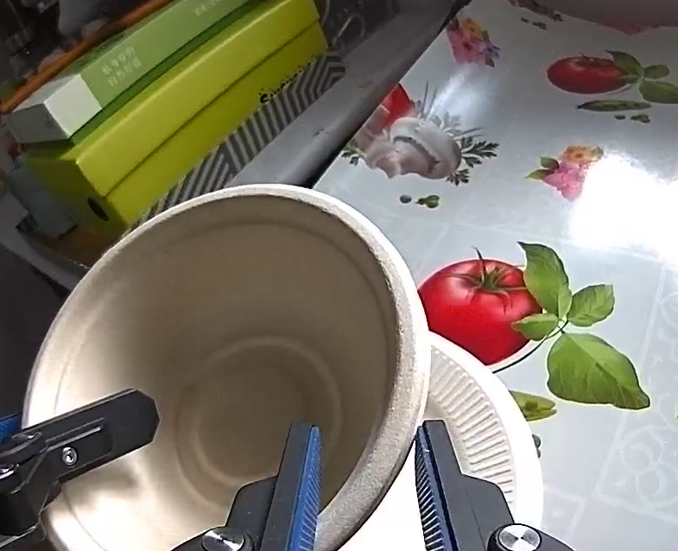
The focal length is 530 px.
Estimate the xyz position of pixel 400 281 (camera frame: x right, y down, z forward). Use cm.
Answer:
(1.6, 0.2, 13.7)

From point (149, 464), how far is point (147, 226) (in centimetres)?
8.5

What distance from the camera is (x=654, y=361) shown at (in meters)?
0.20

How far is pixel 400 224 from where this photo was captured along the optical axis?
0.32m

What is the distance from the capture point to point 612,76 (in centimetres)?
36.5

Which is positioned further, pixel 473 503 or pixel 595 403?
pixel 595 403

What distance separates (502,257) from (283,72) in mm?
298

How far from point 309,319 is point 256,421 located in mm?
43

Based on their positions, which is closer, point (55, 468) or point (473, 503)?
point (473, 503)

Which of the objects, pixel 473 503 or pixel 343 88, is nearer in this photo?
pixel 473 503

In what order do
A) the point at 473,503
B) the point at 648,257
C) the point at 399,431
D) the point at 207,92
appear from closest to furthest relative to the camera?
the point at 473,503 < the point at 399,431 < the point at 648,257 < the point at 207,92

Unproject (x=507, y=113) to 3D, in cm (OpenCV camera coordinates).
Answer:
(12.4, -12.2, 37.0)

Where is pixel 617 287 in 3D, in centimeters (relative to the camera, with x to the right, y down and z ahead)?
(13.6, 0.5, 23.6)

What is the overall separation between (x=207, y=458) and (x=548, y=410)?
14.0 centimetres

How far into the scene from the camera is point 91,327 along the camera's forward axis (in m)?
0.18

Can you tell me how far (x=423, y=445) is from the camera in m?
0.11

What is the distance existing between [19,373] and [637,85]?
113.6 centimetres

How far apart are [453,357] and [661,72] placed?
31.6 centimetres

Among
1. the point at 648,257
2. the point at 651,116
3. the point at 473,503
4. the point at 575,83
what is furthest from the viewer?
the point at 575,83

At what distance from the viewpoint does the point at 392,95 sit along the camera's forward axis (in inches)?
14.14

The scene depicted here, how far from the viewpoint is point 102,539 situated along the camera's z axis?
0.14 m

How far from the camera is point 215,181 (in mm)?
437

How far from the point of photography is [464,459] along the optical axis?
0.20 meters
